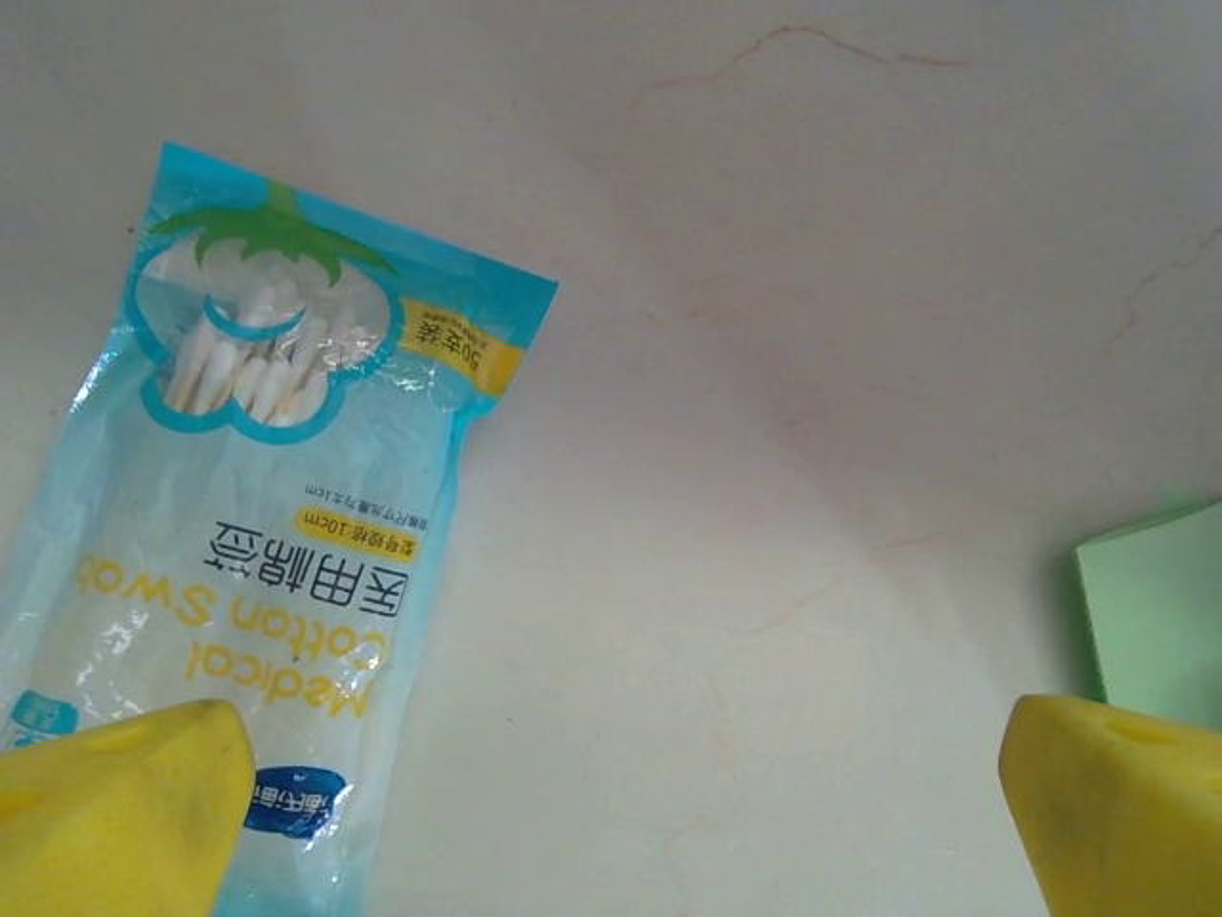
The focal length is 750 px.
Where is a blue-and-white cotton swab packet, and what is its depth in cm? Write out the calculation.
Pixel: (268, 516)
Opposite edges: (45, 483), (428, 603)
Size in the image = √((428 - 45)² + (603 - 483)²) = 401 px
Actual size ≈ 8.4 cm
Depth = focal length × actual size / size in the image = 750 × 8.4 / 401 = 15.7 cm
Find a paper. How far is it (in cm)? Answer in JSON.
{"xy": [1156, 602], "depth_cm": 24.8}
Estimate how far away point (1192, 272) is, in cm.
27.6
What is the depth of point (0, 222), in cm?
16.8
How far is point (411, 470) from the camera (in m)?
0.17
